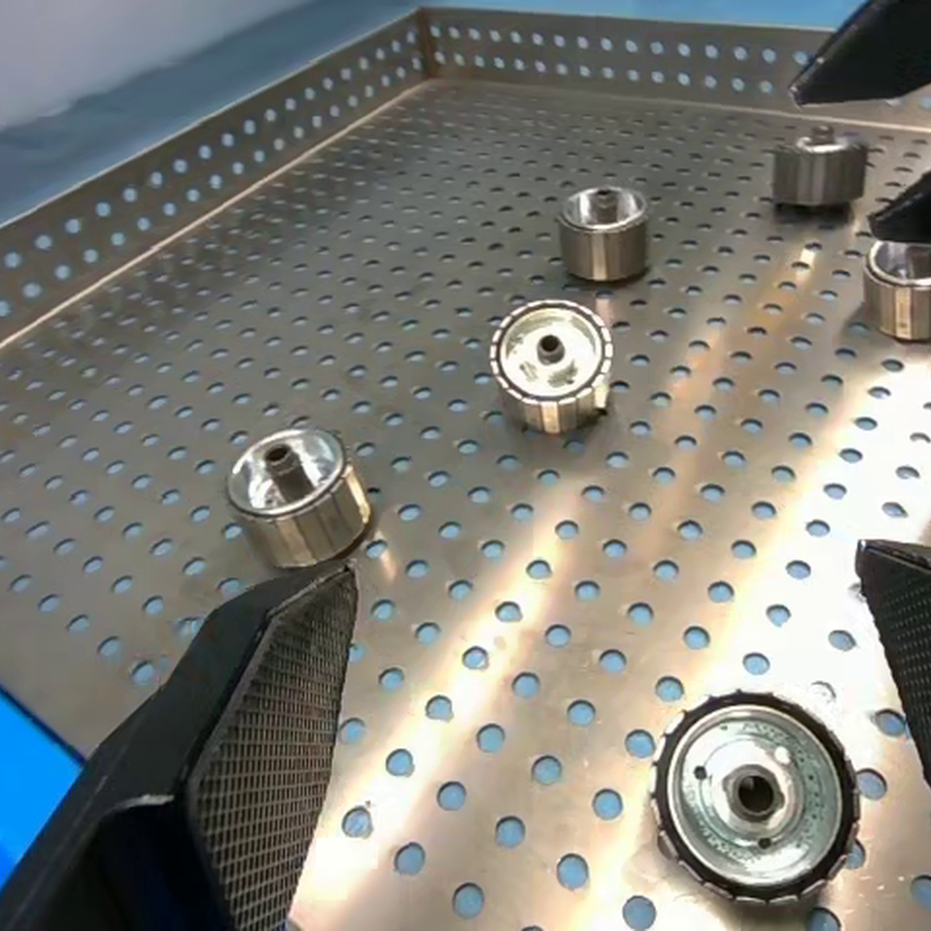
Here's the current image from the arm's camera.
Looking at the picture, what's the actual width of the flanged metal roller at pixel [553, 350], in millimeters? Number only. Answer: 43
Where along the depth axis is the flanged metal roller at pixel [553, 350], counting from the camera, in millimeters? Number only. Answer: 275
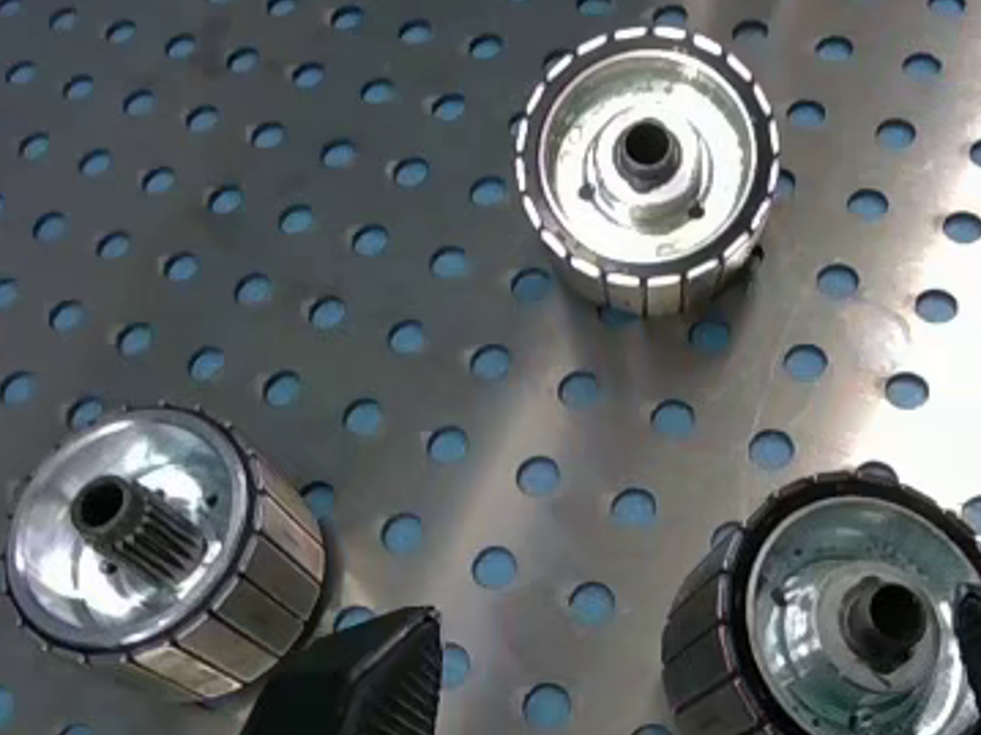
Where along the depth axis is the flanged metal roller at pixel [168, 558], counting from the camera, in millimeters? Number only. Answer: 144
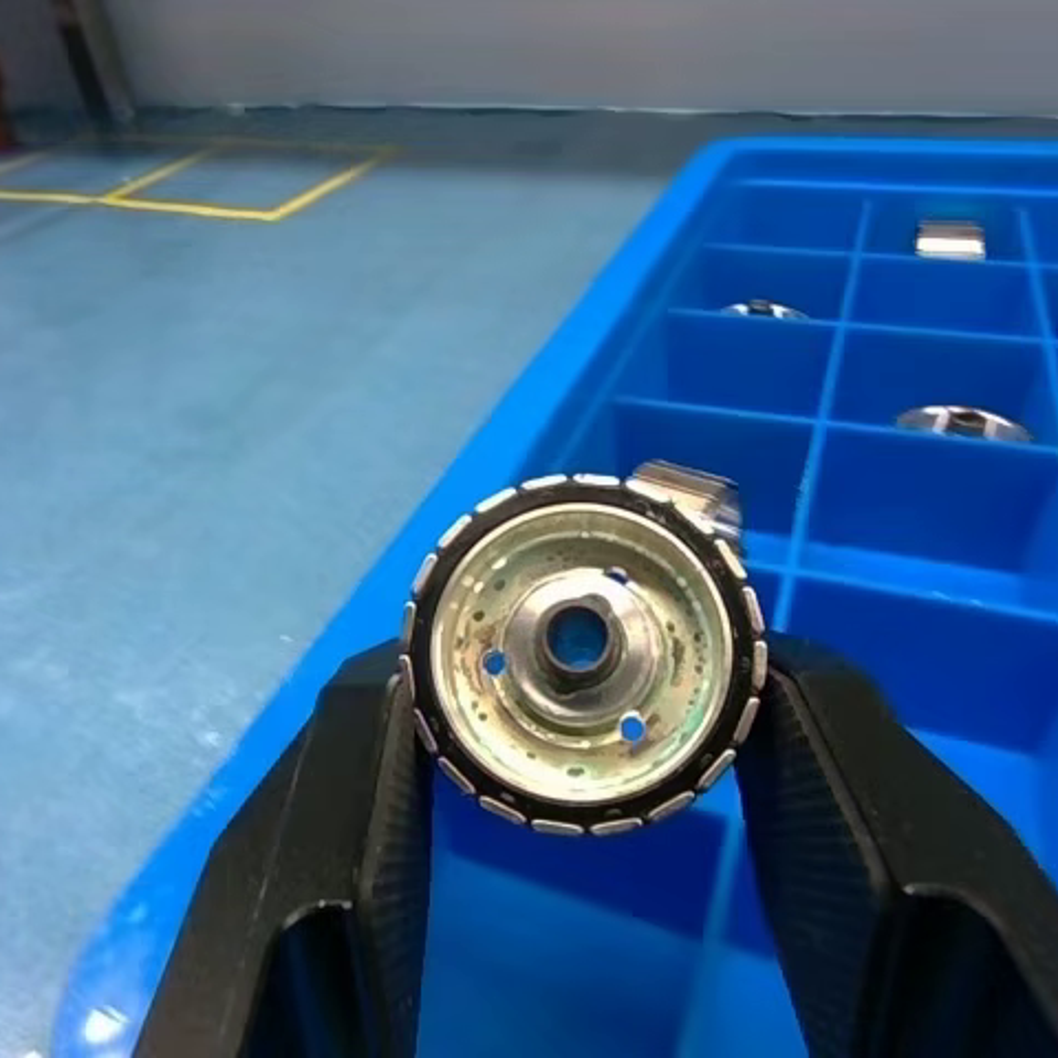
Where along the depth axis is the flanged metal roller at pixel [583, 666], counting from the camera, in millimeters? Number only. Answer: 90
